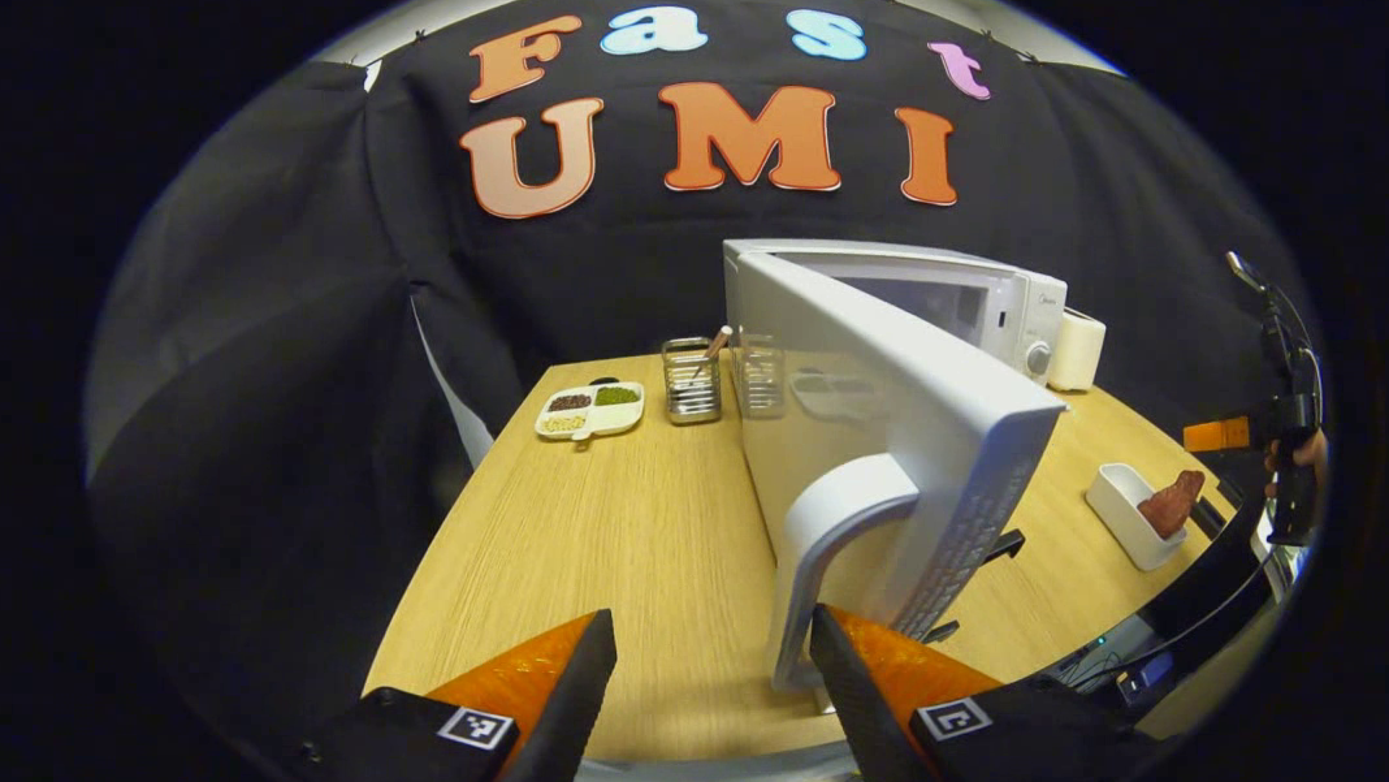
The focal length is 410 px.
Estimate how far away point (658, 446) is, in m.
0.544
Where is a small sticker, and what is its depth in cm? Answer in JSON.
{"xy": [470, 721], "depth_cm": 5.9}
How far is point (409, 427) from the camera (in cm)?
77.7
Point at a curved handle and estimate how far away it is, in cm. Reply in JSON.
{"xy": [862, 496], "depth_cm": 10.7}
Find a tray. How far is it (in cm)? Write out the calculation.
Location: (609, 418)
Edge pixels: (536, 420), (644, 403)
Size in the image = √((644 − 536)² + (420 − 403)²) = 109 px
Real size ≈ 17.1 cm
Distance from the camera = focal length × real size ÷ size in the image = 410 × 17.1 ÷ 109 = 64.3 cm
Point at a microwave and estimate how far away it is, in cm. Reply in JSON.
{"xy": [978, 298], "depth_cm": 40.8}
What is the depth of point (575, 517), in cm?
42.6
